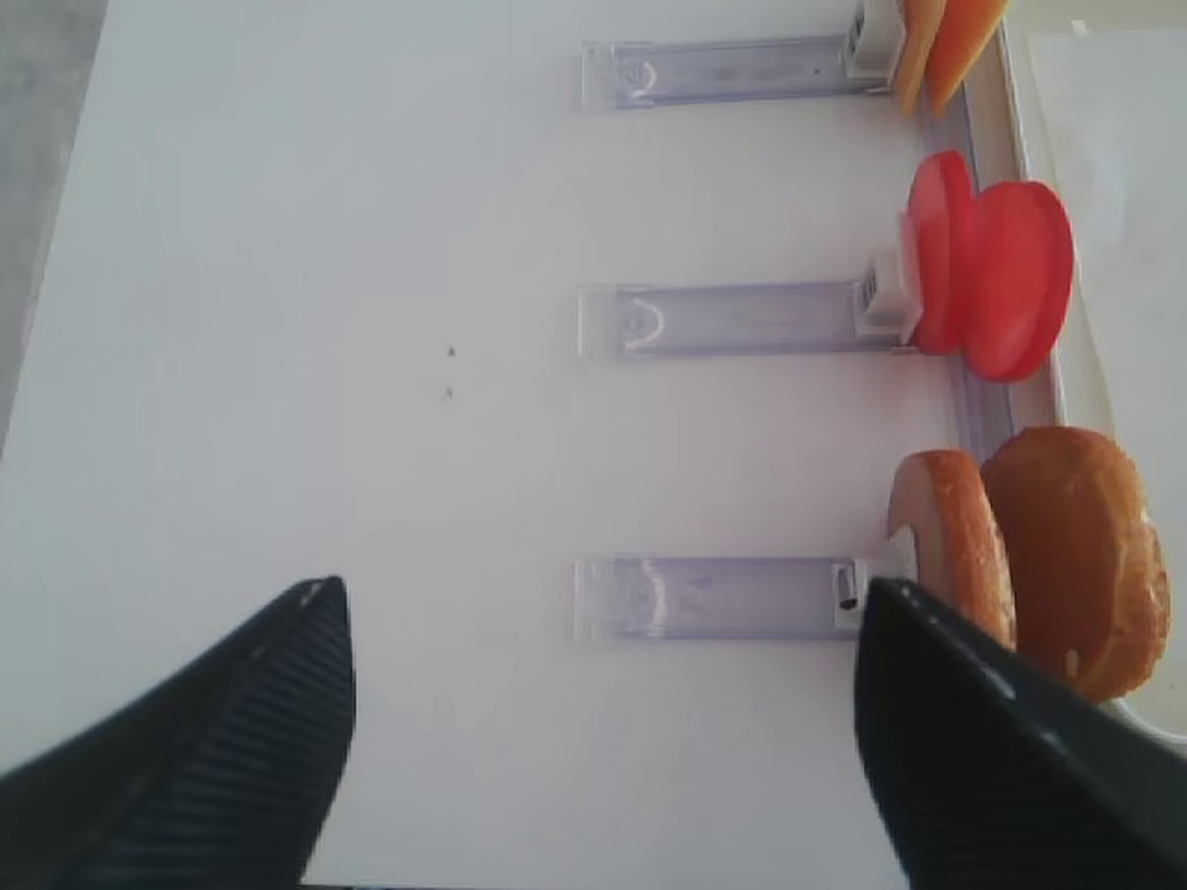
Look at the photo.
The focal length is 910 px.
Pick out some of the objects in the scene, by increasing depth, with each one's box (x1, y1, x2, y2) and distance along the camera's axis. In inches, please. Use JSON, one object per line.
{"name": "brown bread bun", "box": [888, 451, 1016, 649], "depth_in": 11.2}
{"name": "brown bread bun", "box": [983, 426, 1168, 703], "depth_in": 11.5}
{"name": "red tomato slice", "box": [1003, 182, 1074, 380], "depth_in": 12.9}
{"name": "red tomato slice", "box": [964, 182, 1053, 380], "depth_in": 13.6}
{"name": "red tomato slice", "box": [907, 152, 974, 354], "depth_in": 13.9}
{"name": "clear plastic rail", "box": [575, 556, 861, 642], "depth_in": 15.2}
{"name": "clear plastic rail", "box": [579, 280, 903, 362], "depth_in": 16.8}
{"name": "clear plastic rail", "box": [582, 35, 888, 109], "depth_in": 18.6}

